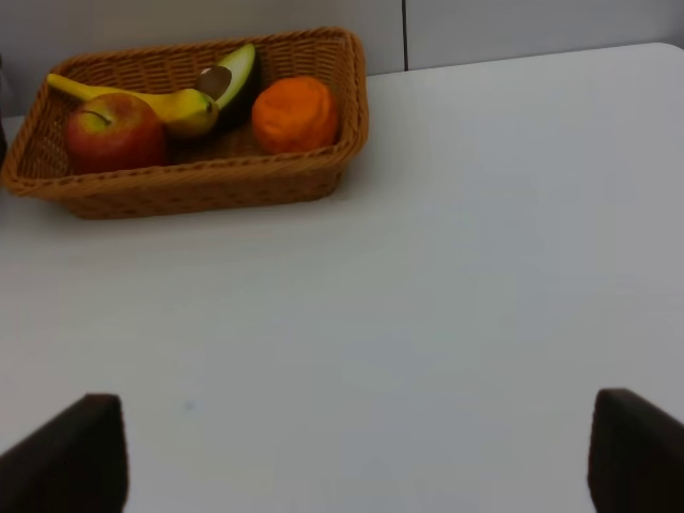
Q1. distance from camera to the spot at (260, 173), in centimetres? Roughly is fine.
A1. Its depth is about 48 cm.

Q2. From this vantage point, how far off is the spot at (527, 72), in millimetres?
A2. 637 mm from the camera.

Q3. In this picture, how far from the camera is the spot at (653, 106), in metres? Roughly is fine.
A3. I'd estimate 0.58 m.

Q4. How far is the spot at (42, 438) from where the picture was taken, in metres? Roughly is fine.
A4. About 0.10 m from the camera.

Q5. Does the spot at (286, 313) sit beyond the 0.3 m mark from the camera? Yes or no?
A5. yes

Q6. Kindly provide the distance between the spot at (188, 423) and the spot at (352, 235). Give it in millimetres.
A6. About 191 mm apart.

